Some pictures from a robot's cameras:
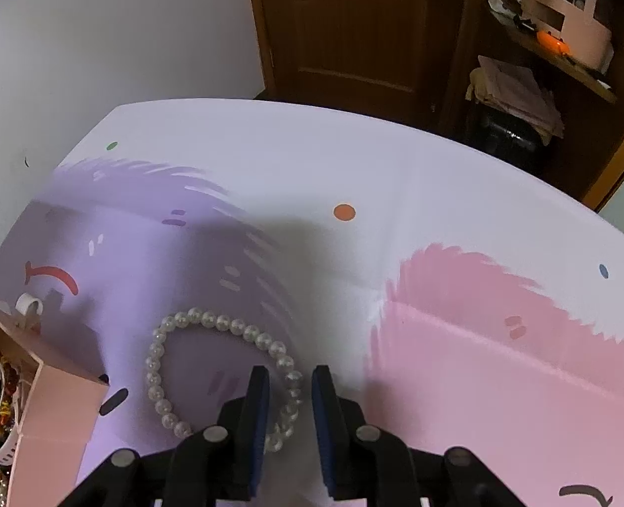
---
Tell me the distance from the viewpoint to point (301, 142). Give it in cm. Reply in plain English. From the lens, point (301, 142) is about 21.2 cm away.
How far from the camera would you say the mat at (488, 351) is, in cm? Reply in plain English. The mat at (488, 351) has a depth from the camera of 12.9 cm.
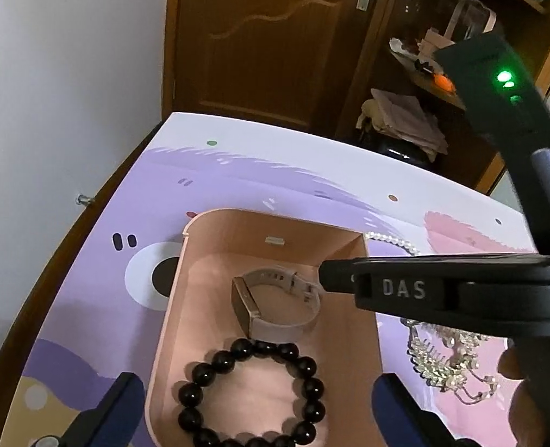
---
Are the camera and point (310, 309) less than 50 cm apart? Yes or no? Yes.
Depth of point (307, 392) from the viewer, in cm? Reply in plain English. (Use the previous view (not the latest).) The distance between the camera and point (307, 392) comes out to 12.2 cm.
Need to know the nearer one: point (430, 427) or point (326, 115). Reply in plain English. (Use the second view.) Depth-wise, of point (430, 427) and point (326, 115), the nearer is point (430, 427).
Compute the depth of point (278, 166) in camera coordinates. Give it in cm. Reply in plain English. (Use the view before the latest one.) Point (278, 166) has a depth from the camera of 19.8 cm.
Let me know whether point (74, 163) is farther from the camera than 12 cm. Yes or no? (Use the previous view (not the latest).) Yes.
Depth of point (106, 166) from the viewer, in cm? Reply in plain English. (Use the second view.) In camera coordinates, point (106, 166) has a depth of 116.9 cm.
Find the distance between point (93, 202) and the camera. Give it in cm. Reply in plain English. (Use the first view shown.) In camera coordinates, point (93, 202) has a depth of 19.3 cm.
